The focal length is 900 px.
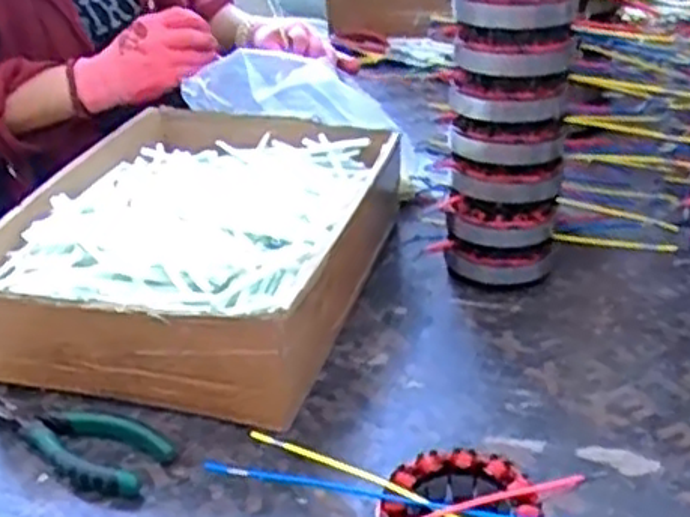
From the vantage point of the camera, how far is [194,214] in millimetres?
642

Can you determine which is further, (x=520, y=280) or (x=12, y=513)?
(x=520, y=280)

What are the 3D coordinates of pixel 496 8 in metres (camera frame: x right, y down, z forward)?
(0.106, -0.174, 0.626)

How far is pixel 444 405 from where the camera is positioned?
586mm

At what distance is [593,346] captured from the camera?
64.1cm

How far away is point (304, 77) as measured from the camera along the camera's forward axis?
749 millimetres

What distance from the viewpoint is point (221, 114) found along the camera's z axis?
33.90 inches

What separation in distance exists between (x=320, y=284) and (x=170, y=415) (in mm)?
133

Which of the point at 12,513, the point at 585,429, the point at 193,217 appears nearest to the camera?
the point at 12,513

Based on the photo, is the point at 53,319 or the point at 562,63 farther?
the point at 562,63

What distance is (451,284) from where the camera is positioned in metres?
0.725

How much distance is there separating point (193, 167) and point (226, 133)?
3.17 inches

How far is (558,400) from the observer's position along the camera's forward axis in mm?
594

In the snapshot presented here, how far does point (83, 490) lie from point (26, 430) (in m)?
0.062

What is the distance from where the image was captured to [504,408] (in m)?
0.587

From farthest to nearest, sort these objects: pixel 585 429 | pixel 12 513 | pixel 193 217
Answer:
pixel 193 217 → pixel 585 429 → pixel 12 513

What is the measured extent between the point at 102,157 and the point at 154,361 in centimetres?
25.3

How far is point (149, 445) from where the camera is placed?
0.551 metres

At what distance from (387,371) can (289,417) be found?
3.16 inches

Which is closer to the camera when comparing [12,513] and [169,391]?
[12,513]

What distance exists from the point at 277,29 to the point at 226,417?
62.9 centimetres

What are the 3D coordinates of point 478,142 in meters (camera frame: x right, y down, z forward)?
(0.100, -0.087, 0.671)

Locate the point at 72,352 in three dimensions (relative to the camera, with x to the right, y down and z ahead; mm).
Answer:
(-173, 60, 567)
